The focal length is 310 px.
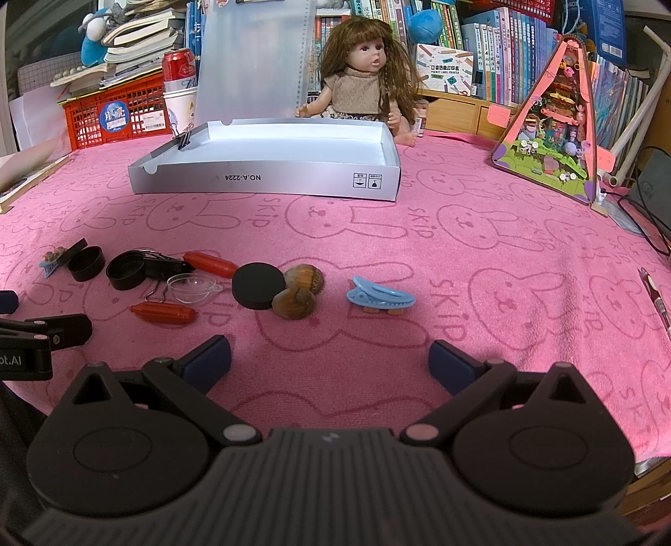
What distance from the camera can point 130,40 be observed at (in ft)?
1.392

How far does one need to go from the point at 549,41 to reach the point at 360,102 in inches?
18.73

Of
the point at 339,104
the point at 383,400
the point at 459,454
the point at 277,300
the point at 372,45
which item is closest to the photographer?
the point at 459,454

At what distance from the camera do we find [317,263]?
21.5 cm

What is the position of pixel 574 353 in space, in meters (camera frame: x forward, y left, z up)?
(0.144, -0.148, -0.052)

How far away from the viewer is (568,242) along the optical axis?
0.255 metres

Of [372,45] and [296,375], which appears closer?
[296,375]

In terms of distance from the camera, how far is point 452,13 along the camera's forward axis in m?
0.452

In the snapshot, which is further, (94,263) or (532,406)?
(94,263)

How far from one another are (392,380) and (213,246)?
0.162 metres

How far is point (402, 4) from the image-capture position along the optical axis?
18.07 inches

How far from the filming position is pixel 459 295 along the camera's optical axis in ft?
0.632

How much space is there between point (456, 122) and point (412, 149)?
0.600 ft

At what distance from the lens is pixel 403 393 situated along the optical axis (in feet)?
0.454

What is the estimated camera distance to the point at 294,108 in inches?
19.61

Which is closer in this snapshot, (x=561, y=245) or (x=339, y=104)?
(x=561, y=245)

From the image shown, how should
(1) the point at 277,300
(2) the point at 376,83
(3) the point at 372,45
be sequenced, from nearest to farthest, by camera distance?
(1) the point at 277,300
(3) the point at 372,45
(2) the point at 376,83

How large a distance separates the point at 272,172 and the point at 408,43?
0.469 m

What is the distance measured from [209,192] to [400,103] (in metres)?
0.359

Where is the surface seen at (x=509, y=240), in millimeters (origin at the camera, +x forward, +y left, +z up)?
(252, -161, 25)

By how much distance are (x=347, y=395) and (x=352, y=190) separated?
200 mm

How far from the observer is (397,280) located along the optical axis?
8.03 inches

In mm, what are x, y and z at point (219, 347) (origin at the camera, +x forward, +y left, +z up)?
(120, 47, -32)
